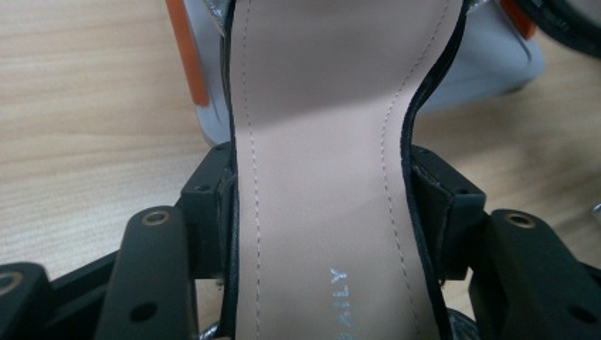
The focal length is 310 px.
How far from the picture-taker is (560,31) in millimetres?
131

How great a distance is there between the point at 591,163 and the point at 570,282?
8.73 inches

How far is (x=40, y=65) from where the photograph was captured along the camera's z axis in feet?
0.539

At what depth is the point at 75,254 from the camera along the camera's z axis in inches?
5.43

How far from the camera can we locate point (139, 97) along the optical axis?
0.553ft

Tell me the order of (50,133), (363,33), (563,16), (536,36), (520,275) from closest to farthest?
(520,275), (363,33), (563,16), (50,133), (536,36)

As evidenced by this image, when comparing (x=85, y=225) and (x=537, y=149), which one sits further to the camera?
(x=537, y=149)

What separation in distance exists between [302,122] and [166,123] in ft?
0.378

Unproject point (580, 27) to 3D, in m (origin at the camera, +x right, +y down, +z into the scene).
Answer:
(0.117, -0.059, 0.128)

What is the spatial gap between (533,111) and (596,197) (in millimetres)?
68

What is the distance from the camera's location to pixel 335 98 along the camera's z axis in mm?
80

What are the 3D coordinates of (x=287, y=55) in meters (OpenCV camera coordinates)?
(-0.004, -0.031, 0.082)

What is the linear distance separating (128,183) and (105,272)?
97 mm

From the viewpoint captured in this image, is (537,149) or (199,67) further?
(537,149)

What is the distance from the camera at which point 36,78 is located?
0.530ft

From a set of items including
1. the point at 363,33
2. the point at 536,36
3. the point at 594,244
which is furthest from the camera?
the point at 536,36

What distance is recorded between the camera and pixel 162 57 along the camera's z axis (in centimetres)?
17.9

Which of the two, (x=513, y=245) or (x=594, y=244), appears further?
(x=594, y=244)

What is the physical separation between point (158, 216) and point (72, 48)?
15.8 cm

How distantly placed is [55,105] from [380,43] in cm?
16.7

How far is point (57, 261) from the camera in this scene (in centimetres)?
13.6

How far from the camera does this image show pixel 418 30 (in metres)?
0.085

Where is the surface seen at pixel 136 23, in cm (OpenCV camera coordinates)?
(-9.9, -8.9, 18.4)
